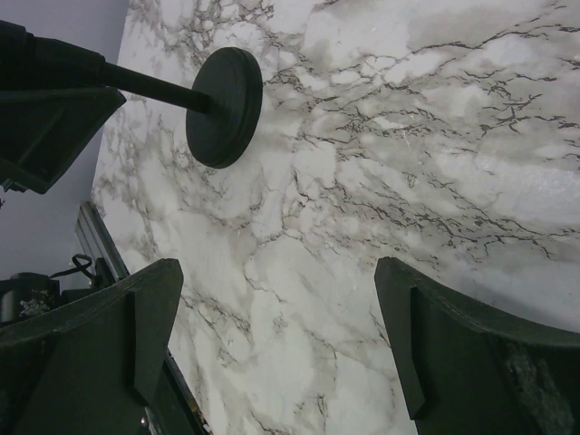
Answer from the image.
<question>From the camera, how far is the spot at pixel (335, 236)?</question>
<answer>228 mm</answer>
<question>Given the spot at pixel (546, 261) and the spot at pixel (65, 123), return the one closer to the camera.</question>
<answer>the spot at pixel (546, 261)</answer>
<question>The spot at pixel (190, 32) vs the spot at pixel (527, 316), which is nearer the lens?</question>
<answer>the spot at pixel (527, 316)</answer>
<question>Please give distance of the spot at pixel (527, 316) from the spot at pixel (335, 236).</question>
<answer>111 mm</answer>
<question>From this vantage point, how far off is the spot at pixel (124, 300)?</question>
<answer>99 mm</answer>
